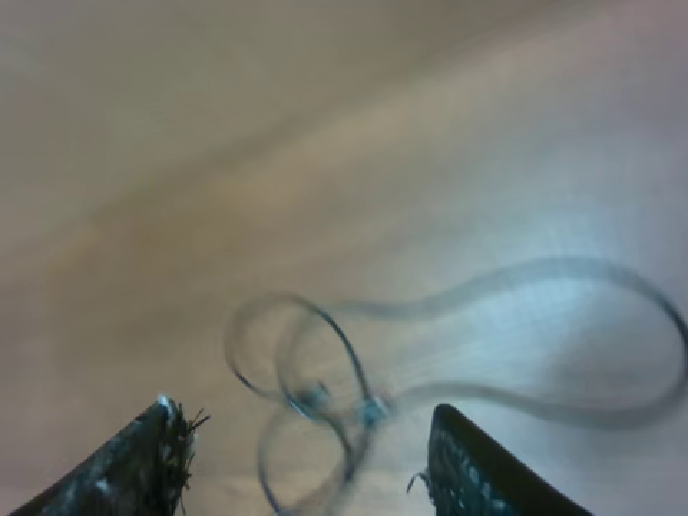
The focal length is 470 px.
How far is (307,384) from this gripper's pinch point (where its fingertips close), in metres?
0.402

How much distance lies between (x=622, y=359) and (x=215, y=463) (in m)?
0.419

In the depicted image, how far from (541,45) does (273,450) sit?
475 millimetres

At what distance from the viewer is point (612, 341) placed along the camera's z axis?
0.377 m

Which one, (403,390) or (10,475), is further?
(10,475)

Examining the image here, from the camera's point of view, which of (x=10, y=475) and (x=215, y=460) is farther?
(x=10, y=475)

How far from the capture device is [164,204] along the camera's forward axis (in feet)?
1.997

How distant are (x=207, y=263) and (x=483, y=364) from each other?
0.337 meters

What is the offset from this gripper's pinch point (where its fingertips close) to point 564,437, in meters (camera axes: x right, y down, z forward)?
(0.182, 0.109, 0.287)

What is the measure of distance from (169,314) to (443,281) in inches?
13.62

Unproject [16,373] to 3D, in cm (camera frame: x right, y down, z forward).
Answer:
(-52.1, 18.4, 70.1)

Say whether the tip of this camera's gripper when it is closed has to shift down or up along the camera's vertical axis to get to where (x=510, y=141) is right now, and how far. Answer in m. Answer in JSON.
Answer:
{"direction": "up", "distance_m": 0.140}

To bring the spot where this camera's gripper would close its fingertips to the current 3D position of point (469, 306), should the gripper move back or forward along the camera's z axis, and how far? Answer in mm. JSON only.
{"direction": "forward", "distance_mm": 331}

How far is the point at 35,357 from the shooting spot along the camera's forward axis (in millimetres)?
684

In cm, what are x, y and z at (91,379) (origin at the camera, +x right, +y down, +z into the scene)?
(-35.3, 16.9, 62.4)

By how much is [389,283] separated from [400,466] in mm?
170

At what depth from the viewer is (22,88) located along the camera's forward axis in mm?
394

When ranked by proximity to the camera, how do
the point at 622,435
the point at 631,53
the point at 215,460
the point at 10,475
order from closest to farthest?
the point at 622,435 → the point at 631,53 → the point at 215,460 → the point at 10,475

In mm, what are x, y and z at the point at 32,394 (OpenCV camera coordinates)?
(-477, 210, 676)

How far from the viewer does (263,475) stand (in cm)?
49.1

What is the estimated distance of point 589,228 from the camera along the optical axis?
1.294 ft

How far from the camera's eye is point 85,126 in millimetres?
464

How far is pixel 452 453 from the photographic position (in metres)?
0.082

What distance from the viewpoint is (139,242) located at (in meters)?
0.618

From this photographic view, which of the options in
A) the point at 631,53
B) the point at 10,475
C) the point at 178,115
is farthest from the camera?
the point at 10,475

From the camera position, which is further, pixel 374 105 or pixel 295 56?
pixel 374 105

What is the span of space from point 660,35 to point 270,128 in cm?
37.2
